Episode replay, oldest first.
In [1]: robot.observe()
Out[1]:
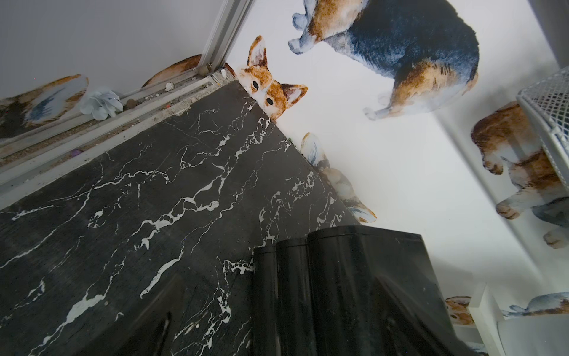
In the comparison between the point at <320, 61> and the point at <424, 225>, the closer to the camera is the point at <320, 61>.
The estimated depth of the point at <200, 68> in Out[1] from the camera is 439 mm.
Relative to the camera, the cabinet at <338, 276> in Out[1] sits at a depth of 179 mm.
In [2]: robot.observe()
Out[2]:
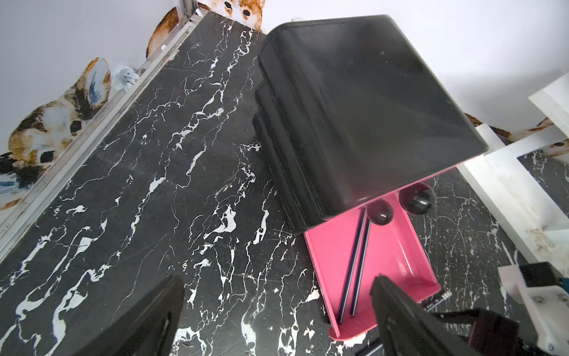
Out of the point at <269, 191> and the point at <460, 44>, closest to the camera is the point at <269, 191>.
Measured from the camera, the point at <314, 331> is 271 mm away.
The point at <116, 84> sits 398 mm from the camera.
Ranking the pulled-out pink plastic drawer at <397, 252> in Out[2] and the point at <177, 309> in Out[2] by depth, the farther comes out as the pulled-out pink plastic drawer at <397, 252> in Out[2].
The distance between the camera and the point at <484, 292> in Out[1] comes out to 403 mm.
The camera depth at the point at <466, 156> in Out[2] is 181 mm.
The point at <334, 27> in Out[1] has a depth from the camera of 336 mm.
